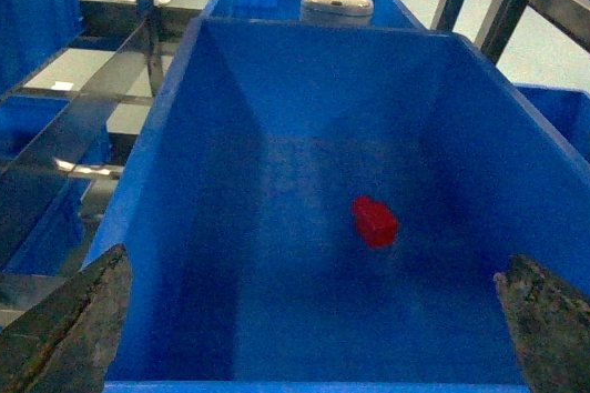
Measure the sideways offset of the red brick at [374, 222] from the jaws. I need it in centimeters. Use a full sentence. The side offset from the fingertips to the red brick at [374, 222] works out to 9.3 centimetres to the right.
How far is the red brick at [374, 222] in front of your fingers, counting only the gripper's forward direction? I need it in centimeters. Use a full sentence. The remaining forward travel before the fingers are even with the red brick at [374, 222] is 31.1 centimetres.
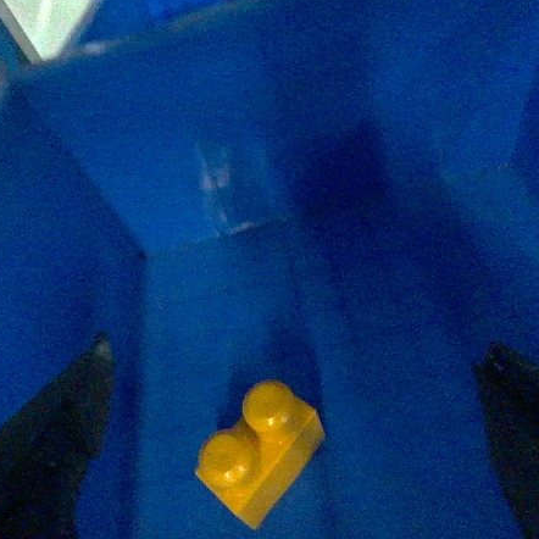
How far is the orange-yellow brick at [260, 451] in front of your fingers, counting only the gripper's forward direction? I need it in centimeters. Use a full sentence. The remaining forward travel before the fingers are even with the orange-yellow brick at [260, 451] is 8.6 centimetres.
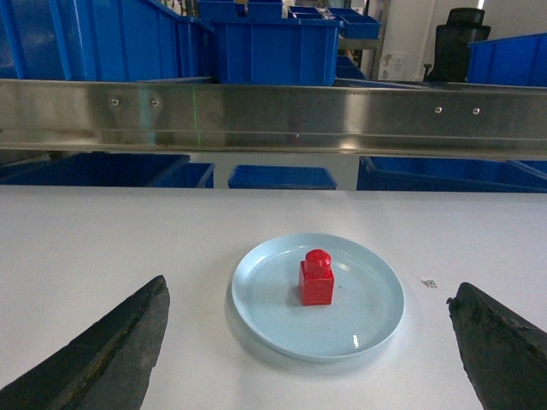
How far is the pale blue plate at [359, 320] in front of your fingers, counting only the gripper's forward direction? I need it in centimeters. Use a full sentence. The remaining forward travel before the fingers are even with the pale blue plate at [359, 320] is 16.8 centimetres.
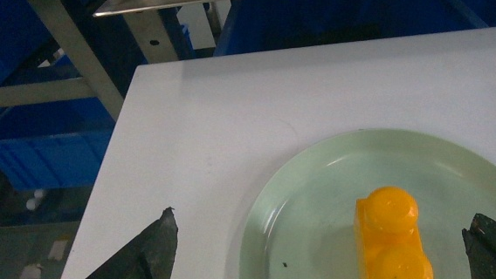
How far is the plate at [287, 268] in front of your fingers, counting only the gripper's forward direction? I need it in centimeters. Use a full sentence. The remaining forward travel before the fingers are even with the plate at [287, 268] is 7.7 centimetres.
